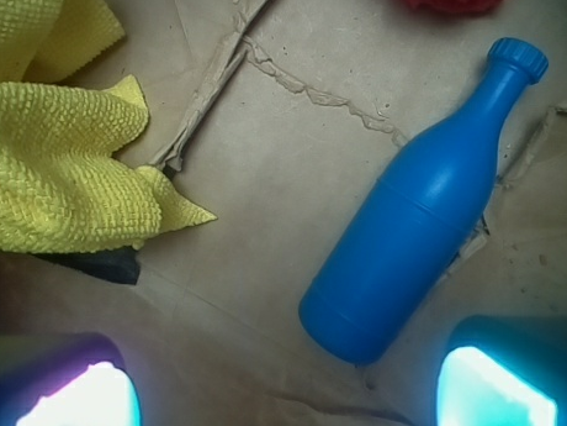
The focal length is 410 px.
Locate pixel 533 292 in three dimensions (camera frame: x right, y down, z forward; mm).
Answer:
(87, 27, 140)

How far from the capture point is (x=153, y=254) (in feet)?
0.49

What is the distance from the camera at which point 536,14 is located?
0.426 feet

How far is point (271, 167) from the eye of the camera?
0.14m

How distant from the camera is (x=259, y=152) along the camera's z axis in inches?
5.66

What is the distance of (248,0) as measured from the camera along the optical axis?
0.14 metres

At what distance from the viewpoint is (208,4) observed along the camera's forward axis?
0.14m

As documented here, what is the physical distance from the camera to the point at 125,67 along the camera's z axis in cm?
14.1

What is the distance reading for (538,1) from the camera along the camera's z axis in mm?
129

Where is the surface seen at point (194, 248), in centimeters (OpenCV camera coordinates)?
(-3.3, 1.3, 14.8)

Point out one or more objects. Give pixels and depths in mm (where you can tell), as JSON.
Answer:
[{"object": "brown paper bag", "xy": [282, 161], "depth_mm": 144}, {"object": "blue bottle", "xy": [418, 221]}, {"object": "crumpled yellow cloth", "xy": [10, 135]}]
